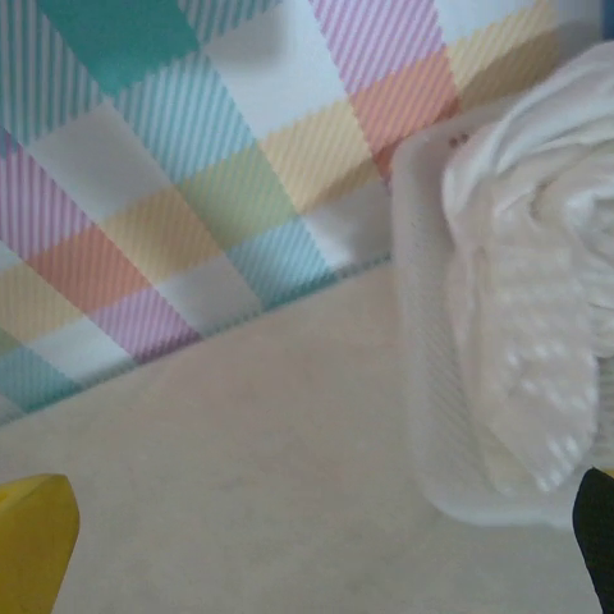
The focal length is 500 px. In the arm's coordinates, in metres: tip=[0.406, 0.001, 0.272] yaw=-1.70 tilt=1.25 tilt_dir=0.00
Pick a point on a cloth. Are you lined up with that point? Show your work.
Cloth: pixel (583, 210)
Going straight down, the gripper lands: below the picture
Error right in the picture ≈ 0.122 m
Error up in the picture ≈ 0.240 m
Picture right, in the arm's axes = (cos(yaw), sin(yaw)) = (cos(-1.70), sin(-1.70)) = (-0.129, -0.992)
Picture up, in the arm's axes = (-sin(yaw), cos(yaw)) = (0.992, -0.129)
Move = error right × picture right + error up × picture up = 0.122 × (-0.129, -0.992) + 0.240 × (0.992, -0.129) = (0.222, -0.152) m
Target = tip + move = (0.406, 0.001) + (0.222, -0.152) = (0.628, -0.151) m
Length of the move = √(0.222² + (-0.152)²) = 0.269 m
Lined up (within 0.02 m)? 0.269 ≥ 0.02, so no
